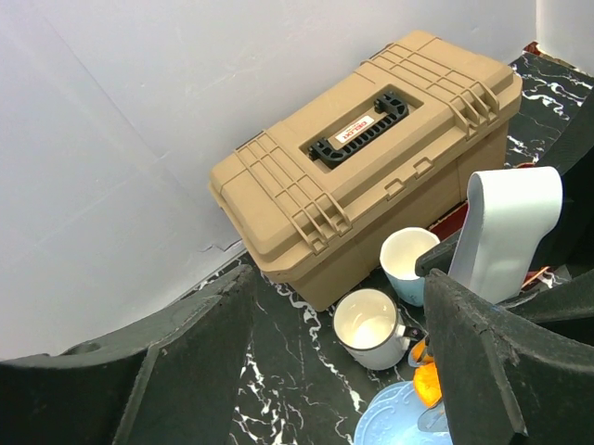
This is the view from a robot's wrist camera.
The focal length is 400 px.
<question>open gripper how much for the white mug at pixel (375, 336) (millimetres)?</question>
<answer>113 mm.</answer>
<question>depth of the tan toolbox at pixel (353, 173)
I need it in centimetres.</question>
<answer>50.7 cm.</answer>
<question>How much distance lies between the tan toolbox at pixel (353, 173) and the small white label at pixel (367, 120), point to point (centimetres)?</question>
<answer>12.0 cm.</answer>
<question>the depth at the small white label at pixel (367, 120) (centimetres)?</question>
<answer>58.4 cm.</answer>
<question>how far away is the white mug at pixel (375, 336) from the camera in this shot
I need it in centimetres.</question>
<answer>51.0 cm.</answer>
